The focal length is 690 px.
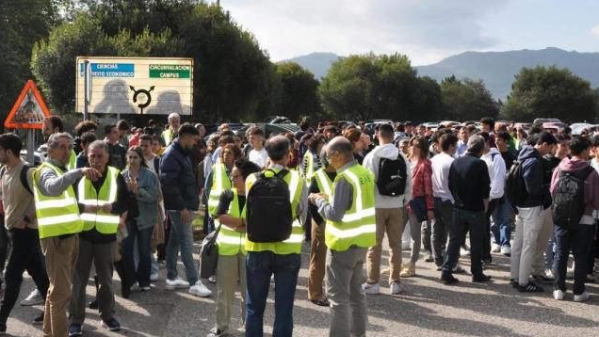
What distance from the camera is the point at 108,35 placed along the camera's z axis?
35318 millimetres

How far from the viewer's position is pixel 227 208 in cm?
596

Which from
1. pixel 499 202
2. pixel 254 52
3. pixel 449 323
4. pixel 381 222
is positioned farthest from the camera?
pixel 254 52

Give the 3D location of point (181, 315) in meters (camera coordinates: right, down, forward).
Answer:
(-1.26, 1.56, 7.35)

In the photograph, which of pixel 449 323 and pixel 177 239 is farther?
pixel 177 239

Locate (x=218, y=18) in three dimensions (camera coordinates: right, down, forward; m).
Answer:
(-4.59, -8.55, 38.61)

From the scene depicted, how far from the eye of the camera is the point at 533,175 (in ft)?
27.5

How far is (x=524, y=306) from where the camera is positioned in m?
7.96

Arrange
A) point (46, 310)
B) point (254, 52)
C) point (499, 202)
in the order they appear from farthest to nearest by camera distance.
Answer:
point (254, 52), point (499, 202), point (46, 310)

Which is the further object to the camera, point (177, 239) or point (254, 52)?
point (254, 52)

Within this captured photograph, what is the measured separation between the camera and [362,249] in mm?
5915

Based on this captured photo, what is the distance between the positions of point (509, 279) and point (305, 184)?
4322mm

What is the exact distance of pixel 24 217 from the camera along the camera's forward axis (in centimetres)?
655

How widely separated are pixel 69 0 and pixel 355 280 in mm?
39053

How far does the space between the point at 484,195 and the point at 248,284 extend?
4223 millimetres

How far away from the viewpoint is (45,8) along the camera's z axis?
142ft

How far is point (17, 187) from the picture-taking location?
6.62m

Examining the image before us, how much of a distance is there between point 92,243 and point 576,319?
5063 mm

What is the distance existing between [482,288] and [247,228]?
434 centimetres

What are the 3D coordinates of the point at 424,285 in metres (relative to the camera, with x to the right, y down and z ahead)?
(1.58, 1.49, 8.89)

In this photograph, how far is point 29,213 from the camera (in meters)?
6.54

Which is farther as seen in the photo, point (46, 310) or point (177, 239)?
point (177, 239)

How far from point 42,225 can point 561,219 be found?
222 inches
